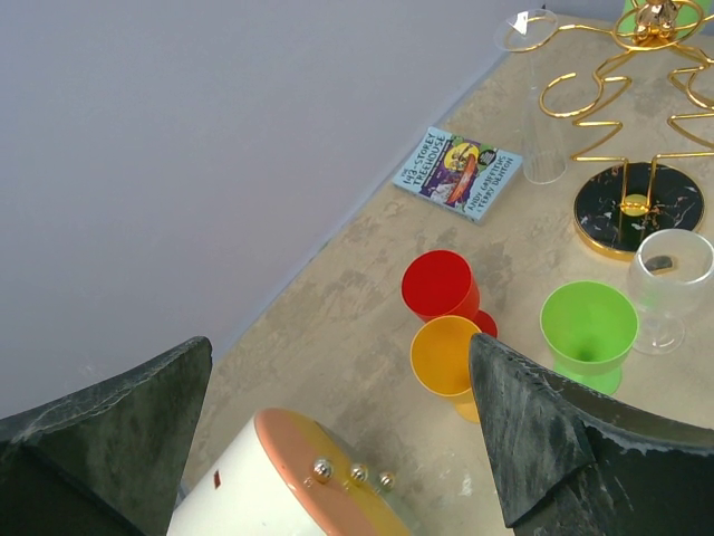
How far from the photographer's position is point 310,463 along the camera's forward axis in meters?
0.40

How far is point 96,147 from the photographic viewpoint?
20.70 inches

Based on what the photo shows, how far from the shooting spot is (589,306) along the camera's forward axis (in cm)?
44.4

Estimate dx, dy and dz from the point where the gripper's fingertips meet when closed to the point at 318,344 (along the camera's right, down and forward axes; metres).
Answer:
(-0.064, 0.095, 0.569)

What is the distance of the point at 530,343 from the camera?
0.58 metres

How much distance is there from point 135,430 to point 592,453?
0.09 meters

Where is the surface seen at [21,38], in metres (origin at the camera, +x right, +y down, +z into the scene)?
(-0.349, -0.239, 0.441)

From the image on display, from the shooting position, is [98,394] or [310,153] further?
[310,153]

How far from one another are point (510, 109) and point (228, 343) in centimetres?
67.3

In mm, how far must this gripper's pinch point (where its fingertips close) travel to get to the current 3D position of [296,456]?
288

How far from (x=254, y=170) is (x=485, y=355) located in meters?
0.61

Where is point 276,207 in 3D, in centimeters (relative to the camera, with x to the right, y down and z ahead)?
(-14.5, -10.9, 72.9)

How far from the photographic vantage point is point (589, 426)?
2.87 inches

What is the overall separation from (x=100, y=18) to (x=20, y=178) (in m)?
0.20

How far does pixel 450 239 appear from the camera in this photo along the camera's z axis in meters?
0.71

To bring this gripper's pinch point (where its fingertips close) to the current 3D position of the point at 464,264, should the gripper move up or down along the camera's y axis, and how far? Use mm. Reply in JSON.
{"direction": "up", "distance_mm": 34}

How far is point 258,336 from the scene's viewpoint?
2.555 ft

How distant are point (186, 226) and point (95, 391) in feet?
1.96

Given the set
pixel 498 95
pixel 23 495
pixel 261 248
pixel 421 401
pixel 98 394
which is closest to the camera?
pixel 23 495

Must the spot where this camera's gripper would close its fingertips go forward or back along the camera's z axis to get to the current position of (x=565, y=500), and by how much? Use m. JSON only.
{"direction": "back", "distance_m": 0.067}

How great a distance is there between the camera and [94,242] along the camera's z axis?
1.889 ft

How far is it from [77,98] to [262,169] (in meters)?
0.26

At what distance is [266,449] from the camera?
1.241ft

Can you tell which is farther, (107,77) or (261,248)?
(261,248)

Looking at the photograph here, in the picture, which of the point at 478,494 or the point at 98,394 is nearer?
the point at 98,394

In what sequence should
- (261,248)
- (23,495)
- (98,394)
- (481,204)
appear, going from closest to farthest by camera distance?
(23,495), (98,394), (481,204), (261,248)

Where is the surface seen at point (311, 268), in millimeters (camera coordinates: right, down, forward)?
(-94, -6, 805)
